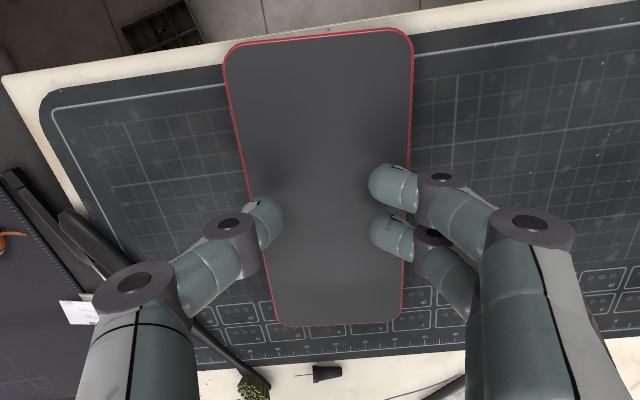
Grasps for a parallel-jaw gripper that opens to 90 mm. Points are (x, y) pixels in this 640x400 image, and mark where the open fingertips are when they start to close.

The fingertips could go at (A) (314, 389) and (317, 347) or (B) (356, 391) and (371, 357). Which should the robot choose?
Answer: A

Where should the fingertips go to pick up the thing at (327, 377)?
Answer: [[322, 384], [331, 354]]

